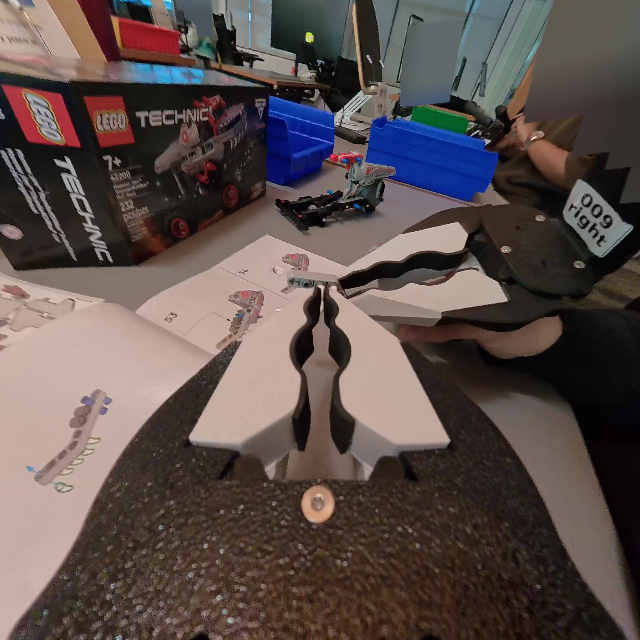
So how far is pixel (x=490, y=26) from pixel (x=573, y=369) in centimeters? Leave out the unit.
742.8
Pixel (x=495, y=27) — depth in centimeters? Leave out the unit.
470.5
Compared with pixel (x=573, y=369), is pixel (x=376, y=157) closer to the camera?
no
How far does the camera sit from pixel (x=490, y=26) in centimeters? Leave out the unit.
472.6
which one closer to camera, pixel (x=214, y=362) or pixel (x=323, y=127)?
pixel (x=214, y=362)
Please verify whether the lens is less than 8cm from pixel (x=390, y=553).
yes
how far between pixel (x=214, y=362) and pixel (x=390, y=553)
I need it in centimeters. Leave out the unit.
6.7
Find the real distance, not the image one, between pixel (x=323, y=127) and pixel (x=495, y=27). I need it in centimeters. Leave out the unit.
697.2
